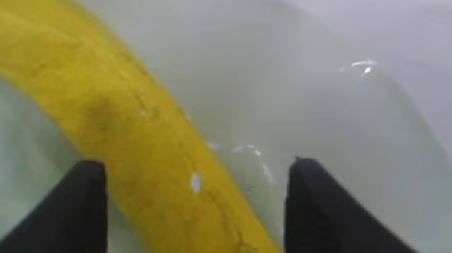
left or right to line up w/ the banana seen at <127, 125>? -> left
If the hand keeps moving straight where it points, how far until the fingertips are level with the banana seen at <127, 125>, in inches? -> 2.9 inches
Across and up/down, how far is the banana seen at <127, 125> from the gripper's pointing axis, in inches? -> left: 0.9 inches, then down: 0.9 inches
